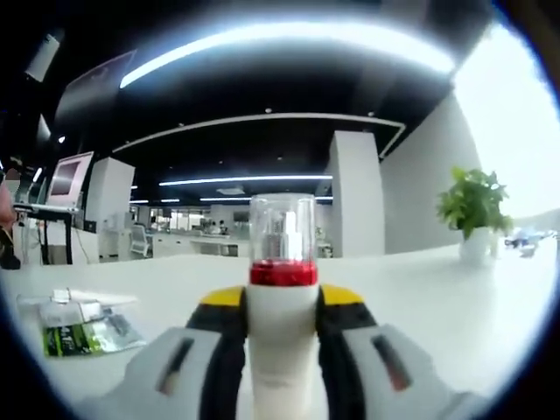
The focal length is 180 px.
The distance from the camera to the spot at (412, 320) is 22 cm.
The image puts the upright white bottle at pixel (282, 290) at a depth of 9 cm.
Judging by eye, the spot at (381, 241) is 274 cm from the camera.
Judging by eye, the spot at (243, 87) is 200 cm from the camera.
The distance from the camera to the spot at (150, 87) is 167 cm.
Ranking the spot at (424, 200) and the spot at (324, 154) by depth, the farther comes out as the spot at (324, 154).
